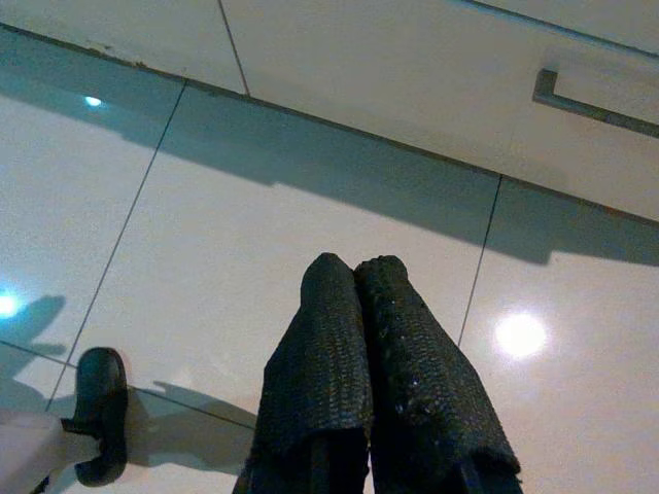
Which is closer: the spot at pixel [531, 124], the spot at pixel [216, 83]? The spot at pixel [531, 124] is closer to the camera.
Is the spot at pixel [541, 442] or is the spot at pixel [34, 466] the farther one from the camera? The spot at pixel [541, 442], it's more distant.
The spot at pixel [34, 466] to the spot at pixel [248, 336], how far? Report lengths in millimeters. ~289 millimetres
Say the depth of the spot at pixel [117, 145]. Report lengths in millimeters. About 692 millimetres.
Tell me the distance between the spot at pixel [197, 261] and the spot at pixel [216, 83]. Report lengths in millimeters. About 277 millimetres apart.
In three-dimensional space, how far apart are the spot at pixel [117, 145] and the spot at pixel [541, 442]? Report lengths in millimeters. Close to 812 millimetres.
